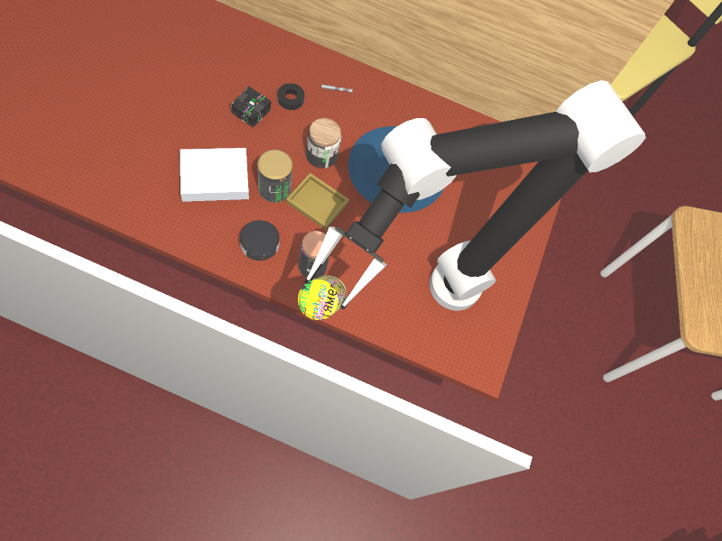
[request] For this image, determine the depth of the point at (x=348, y=166).
[reply] I'd say 1.47 m.
[request] camera to the point at (x=29, y=502) distance pls
[reply] I'd say 1.69 m.
[request] How far from the camera would you say the jar at (x=323, y=142) is?
[reply] Somewhere near 1.38 m.
